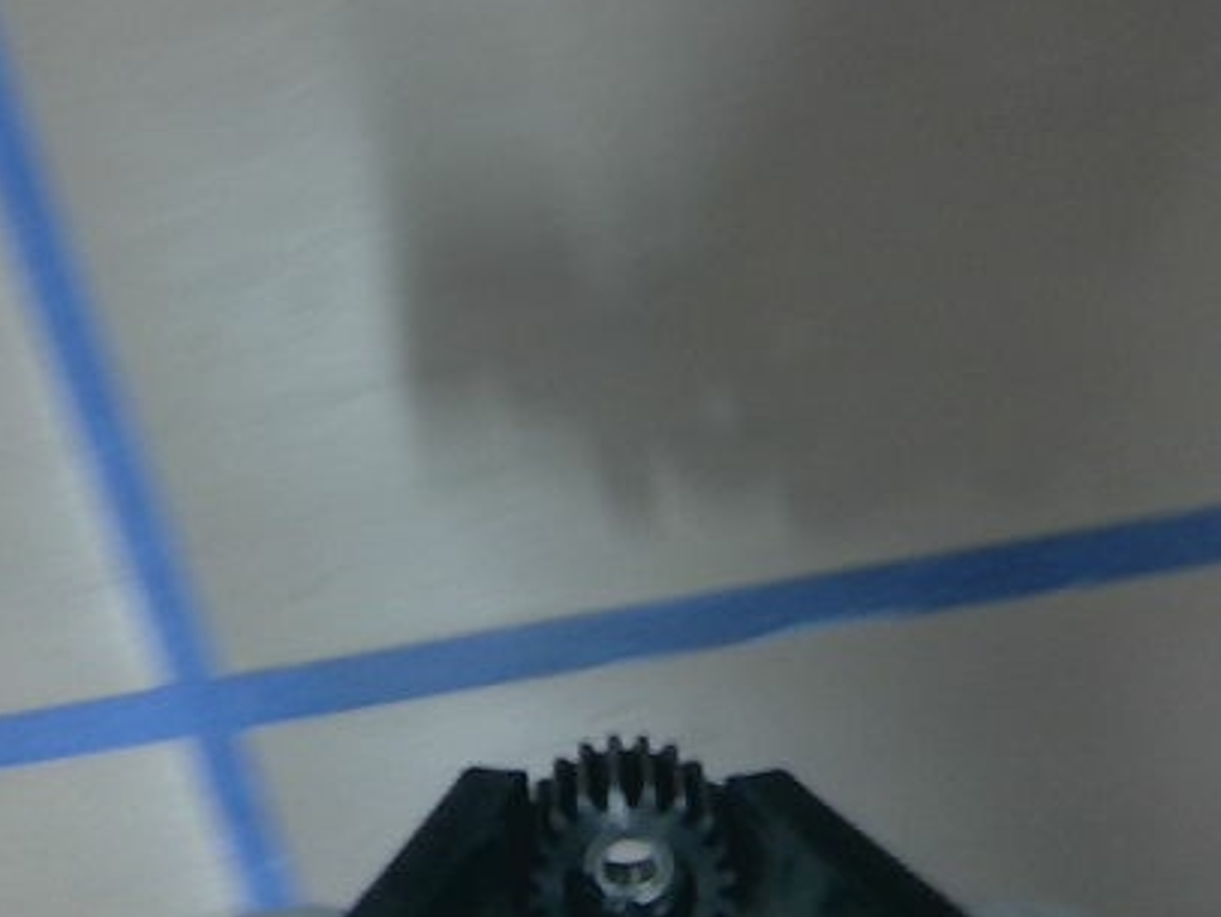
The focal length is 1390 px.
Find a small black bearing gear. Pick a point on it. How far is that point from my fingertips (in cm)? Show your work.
Where the fingertips would meet: pixel (621, 829), depth ≈ 16.0 cm
Small black bearing gear: pixel (630, 879), depth ≈ 14.0 cm
Forward = object depth - fingertip depth = 14.0 - 16.0 = -2.0 cm
Right of the fingertips ≈ -0.1 cm
Down from the fingertips ≈ -0.2 cm
Straight-line distance = sqrt(forward^2 + right^2 + down^2) = sqrt((-2.0)^2 + (-0.1)^2 + (-0.2)^2) = 2.0 cm
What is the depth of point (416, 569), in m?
0.220
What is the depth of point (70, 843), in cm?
23.6
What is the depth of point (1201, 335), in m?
0.205
